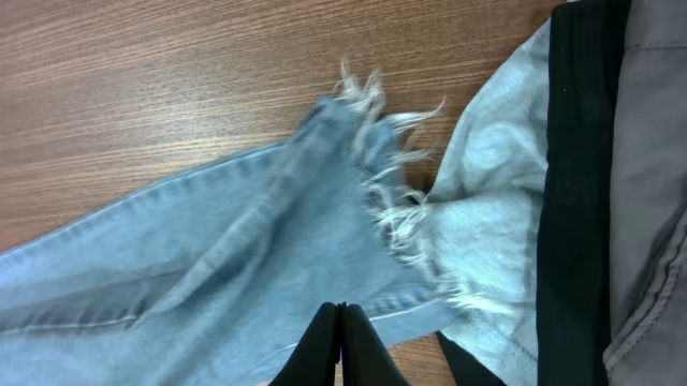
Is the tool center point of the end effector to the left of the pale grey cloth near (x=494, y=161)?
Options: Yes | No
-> Yes
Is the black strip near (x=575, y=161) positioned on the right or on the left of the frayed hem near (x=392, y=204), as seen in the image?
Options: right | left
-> right
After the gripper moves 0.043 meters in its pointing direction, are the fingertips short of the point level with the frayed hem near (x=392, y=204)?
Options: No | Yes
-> Yes
